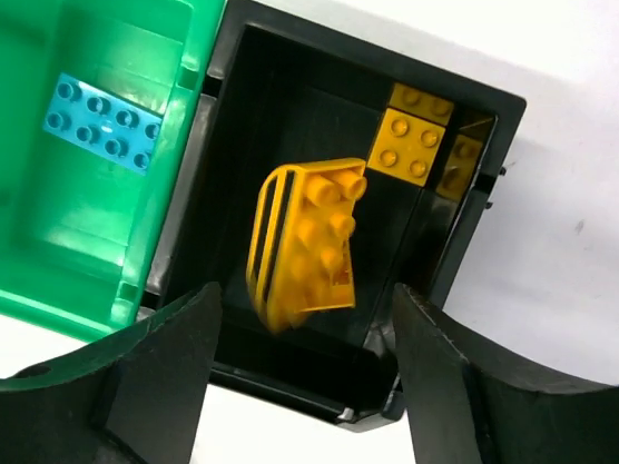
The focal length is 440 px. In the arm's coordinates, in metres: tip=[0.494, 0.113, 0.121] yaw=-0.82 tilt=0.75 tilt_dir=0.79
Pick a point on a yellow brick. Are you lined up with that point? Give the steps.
Yellow brick: pixel (306, 230)
Spot straight below the gripper: (314, 262)
Error right in the picture ≈ -0.003 m
Error up in the picture ≈ 0.015 m
Picture right, in the arm's axes = (cos(yaw), sin(yaw)) = (cos(-0.82), sin(-0.82)) = (0.682, -0.731)
Picture up, in the arm's axes = (-sin(yaw), cos(yaw)) = (0.731, 0.682)
Move = error right × picture right + error up × picture up = -0.003 × (0.682, -0.731) + 0.015 × (0.731, 0.682) = (0.009, 0.012) m
Target = tip + move = (0.494, 0.113) + (0.009, 0.012) = (0.503, 0.125) m
Length of the move = √(0.009² + 0.012²) = 0.015 m
Lined up (within 0.02 m)? 0.015 < 0.02, so yes
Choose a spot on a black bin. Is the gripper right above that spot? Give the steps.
Black bin: pixel (291, 58)
Spot straight below the gripper: (314, 262)
Error right in the picture ≈ -0.010 m
Error up in the picture ≈ 0.090 m
Picture right, in the arm's axes = (cos(yaw), sin(yaw)) = (cos(-0.82), sin(-0.82)) = (0.682, -0.731)
Picture up, in the arm's axes = (-sin(yaw), cos(yaw)) = (0.731, 0.682)
Move = error right × picture right + error up × picture up = -0.010 × (0.682, -0.731) + 0.090 × (0.731, 0.682) = (0.059, 0.069) m
Target = tip + move = (0.494, 0.113) + (0.059, 0.069) = (0.553, 0.182) m
Length of the move = √(0.059² + 0.069²) = 0.091 m
Lined up (within 0.02 m)? 0.091 ≥ 0.02, so no
